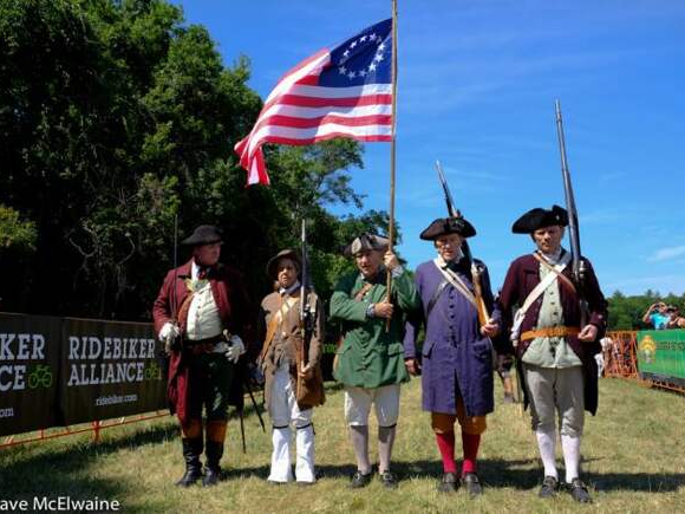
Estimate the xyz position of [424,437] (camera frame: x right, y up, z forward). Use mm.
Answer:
(974, -2144, 8236)

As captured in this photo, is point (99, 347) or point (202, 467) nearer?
point (202, 467)

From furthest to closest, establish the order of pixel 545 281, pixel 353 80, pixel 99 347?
1. pixel 99 347
2. pixel 353 80
3. pixel 545 281

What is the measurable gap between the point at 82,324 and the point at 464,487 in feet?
17.2

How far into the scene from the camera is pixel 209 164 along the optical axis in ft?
83.8

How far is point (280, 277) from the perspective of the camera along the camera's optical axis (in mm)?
6585

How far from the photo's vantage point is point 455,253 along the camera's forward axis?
588 centimetres

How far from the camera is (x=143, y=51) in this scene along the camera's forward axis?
26.3 metres

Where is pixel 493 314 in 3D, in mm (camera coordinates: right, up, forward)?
(1209, -464, 5572)

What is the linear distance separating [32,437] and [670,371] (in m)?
12.8

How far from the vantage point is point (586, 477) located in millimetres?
5988

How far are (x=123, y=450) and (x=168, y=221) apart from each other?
1460 centimetres

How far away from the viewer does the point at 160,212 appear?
22209 mm

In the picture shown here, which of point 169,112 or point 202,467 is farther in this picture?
point 169,112

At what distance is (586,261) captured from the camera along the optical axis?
546 centimetres

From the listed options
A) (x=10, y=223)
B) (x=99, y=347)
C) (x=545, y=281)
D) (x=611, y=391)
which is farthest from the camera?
(x=10, y=223)

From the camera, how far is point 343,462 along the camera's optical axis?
7063 mm

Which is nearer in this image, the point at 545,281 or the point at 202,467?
the point at 545,281

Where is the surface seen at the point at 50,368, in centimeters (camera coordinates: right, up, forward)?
(-331, -126, 786)

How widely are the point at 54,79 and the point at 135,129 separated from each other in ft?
13.1

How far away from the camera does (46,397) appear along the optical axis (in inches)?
307

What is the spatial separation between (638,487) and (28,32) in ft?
59.5

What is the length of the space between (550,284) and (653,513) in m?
1.78
